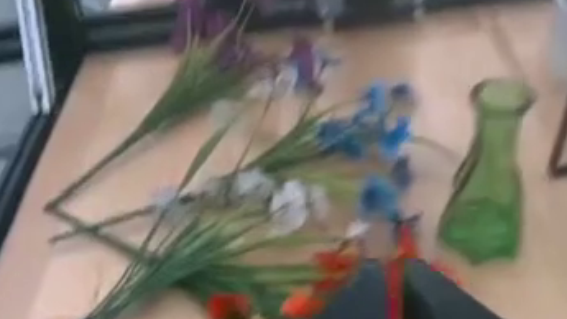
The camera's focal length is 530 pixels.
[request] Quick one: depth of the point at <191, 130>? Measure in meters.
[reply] Around 0.531 m
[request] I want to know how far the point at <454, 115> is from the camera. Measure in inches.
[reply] Around 19.3 in
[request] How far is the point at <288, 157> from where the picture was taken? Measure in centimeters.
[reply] Around 46.7 cm
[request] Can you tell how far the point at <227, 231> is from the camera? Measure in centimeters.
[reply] Around 39.8 cm
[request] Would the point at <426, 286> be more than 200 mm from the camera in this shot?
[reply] No
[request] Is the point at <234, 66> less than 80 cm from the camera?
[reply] Yes
